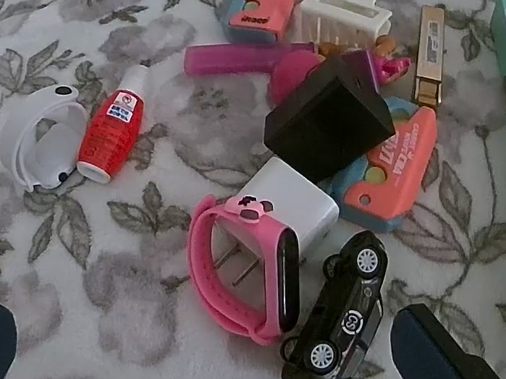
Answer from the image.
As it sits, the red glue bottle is 0.02 m tall.
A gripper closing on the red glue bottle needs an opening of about 0.03 m.
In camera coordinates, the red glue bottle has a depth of 0.25 m.
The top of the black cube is 0.06 m above the table.
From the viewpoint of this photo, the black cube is 0.19 m away.
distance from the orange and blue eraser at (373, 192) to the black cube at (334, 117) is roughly 0.04 m
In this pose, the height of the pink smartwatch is 0.05 m.
